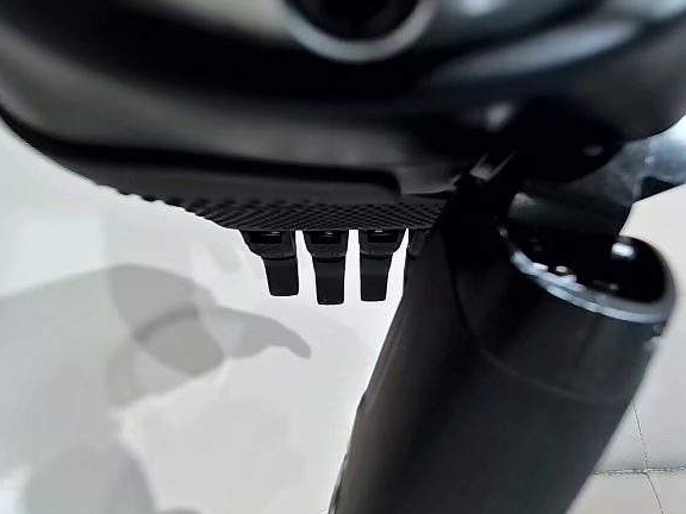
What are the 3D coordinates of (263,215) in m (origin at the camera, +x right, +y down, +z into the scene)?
(-0.019, -0.010, 0.088)

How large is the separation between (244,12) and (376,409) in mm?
80

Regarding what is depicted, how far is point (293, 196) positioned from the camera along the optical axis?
73 millimetres

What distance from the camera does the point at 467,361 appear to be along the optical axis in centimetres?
6.1

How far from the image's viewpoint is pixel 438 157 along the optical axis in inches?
2.52

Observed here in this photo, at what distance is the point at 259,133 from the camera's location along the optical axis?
0.202ft

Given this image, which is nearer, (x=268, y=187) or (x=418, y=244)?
(x=268, y=187)

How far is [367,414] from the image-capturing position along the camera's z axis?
88mm

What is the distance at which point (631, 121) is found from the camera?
55 millimetres

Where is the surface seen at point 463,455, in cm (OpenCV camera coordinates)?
(2.2, 3.7, 6.5)

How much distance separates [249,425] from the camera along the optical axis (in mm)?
206

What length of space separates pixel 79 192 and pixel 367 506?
0.186m

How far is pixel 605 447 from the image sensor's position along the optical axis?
0.063 metres

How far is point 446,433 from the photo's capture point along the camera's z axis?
0.066m

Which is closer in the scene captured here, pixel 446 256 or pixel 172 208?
pixel 446 256

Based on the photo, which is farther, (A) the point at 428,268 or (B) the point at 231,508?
(B) the point at 231,508

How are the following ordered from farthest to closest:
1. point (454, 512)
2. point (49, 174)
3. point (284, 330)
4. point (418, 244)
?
point (284, 330)
point (49, 174)
point (418, 244)
point (454, 512)

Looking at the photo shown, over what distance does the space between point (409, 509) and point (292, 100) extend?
83mm

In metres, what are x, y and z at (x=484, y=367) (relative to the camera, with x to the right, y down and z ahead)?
(0.024, 0.019, 0.060)

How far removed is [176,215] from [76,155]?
6.02 inches

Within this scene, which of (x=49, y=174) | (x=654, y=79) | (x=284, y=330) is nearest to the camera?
(x=654, y=79)

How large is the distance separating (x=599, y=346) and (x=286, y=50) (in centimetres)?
6.1
